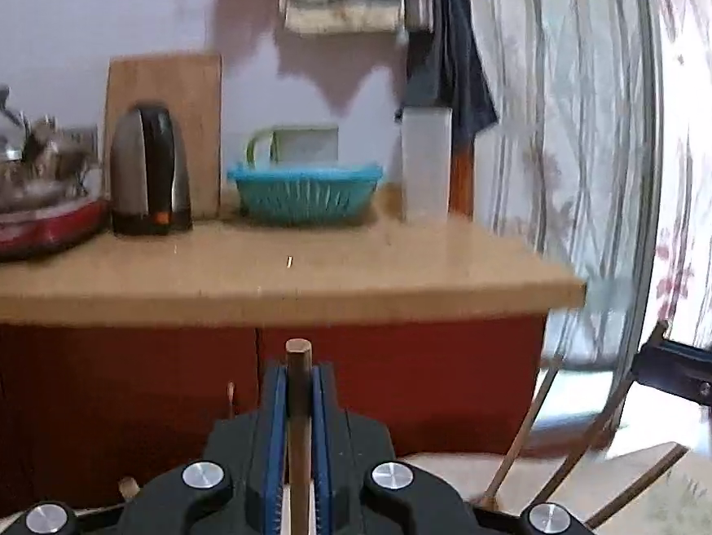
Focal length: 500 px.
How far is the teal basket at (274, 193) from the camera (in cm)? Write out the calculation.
Real size ≈ 23.2 cm
Edge pixels: (238, 193), (372, 194)
Size in the image = √((372 - 238)² + (194 - 193)²) = 134 px
Depth = focal length × real size / size in the image = 500 × 23.2 / 134 = 86.6 cm
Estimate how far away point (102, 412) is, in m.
0.590
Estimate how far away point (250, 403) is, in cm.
59.6
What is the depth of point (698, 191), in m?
1.272
